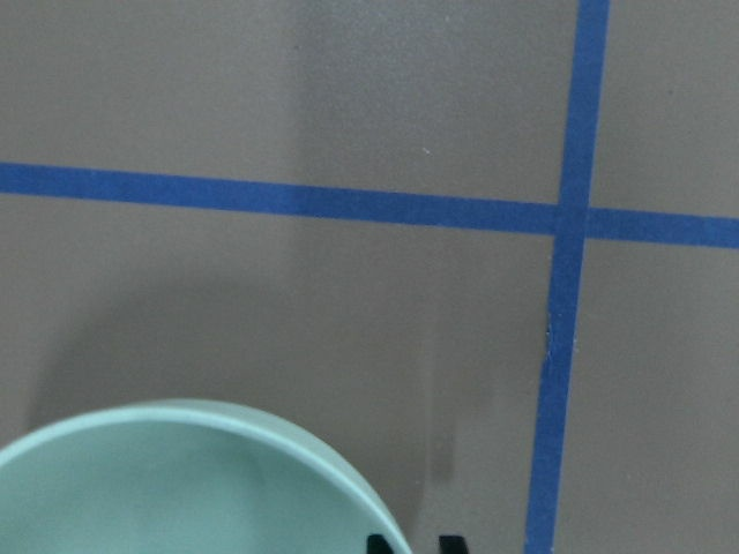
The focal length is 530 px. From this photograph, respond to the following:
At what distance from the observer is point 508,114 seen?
0.174 meters

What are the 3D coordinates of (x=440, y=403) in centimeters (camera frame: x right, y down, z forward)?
(2.4, 4.4, 18.1)

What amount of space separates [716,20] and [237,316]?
185 millimetres

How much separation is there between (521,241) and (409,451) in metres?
0.081

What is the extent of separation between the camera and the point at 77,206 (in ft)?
0.580

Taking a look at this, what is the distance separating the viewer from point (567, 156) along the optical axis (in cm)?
17.5

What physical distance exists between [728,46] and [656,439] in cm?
13.2

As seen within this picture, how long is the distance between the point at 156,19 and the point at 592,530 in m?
0.226

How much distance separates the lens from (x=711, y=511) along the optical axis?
0.602 ft

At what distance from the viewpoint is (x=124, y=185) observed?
0.176 m

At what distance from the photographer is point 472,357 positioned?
0.180 metres

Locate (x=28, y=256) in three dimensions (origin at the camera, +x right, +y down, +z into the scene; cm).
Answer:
(-11.4, -0.6, 17.8)

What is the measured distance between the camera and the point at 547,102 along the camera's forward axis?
0.570ft

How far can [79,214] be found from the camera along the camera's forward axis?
177 mm

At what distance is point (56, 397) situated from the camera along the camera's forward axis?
0.181 m

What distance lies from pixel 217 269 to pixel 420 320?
7.0 cm

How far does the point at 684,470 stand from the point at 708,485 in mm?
10

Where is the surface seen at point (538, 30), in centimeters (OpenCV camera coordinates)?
(5.5, -7.9, 17.2)
